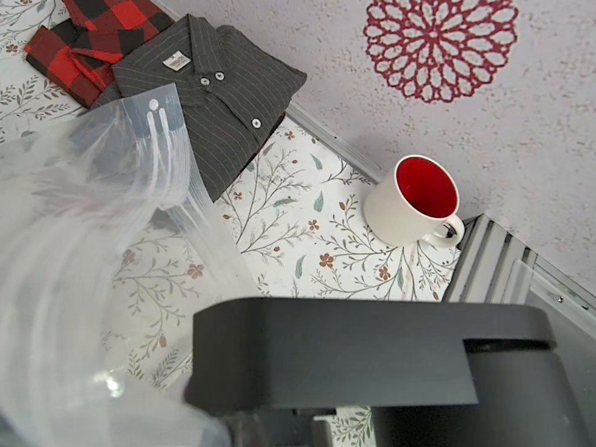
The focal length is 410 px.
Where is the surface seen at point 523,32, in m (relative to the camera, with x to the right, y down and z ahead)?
(0.237, -0.193, 0.469)

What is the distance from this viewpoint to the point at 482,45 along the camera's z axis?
49.5 cm

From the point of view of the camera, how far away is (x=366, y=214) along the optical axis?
571mm

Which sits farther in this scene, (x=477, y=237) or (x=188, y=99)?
(x=477, y=237)

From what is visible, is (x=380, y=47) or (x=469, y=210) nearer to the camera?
(x=380, y=47)

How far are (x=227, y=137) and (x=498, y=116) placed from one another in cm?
33.8

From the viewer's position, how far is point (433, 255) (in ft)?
1.921

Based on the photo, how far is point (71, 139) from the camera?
0.431 meters

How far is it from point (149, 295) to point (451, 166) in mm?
448

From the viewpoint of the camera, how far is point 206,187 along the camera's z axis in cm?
46.8

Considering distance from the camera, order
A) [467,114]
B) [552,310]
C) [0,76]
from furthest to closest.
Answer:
[552,310]
[467,114]
[0,76]

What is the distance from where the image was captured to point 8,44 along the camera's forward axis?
47.8 centimetres

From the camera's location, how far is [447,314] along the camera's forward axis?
0.384ft

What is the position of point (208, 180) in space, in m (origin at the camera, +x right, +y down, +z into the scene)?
(-0.107, -0.048, 0.468)

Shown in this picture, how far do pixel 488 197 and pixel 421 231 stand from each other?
6.62 inches

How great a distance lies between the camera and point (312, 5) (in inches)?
22.01

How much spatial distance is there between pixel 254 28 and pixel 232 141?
0.761 feet

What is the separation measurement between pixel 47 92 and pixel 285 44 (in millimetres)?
340

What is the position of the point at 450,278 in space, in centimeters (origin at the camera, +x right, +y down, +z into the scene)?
(19.7, 6.8, 58.1)

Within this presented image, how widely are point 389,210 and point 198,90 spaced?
0.911 feet

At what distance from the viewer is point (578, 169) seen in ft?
1.773

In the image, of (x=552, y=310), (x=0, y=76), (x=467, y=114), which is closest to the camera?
(x=0, y=76)

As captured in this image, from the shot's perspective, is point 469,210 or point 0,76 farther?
point 469,210
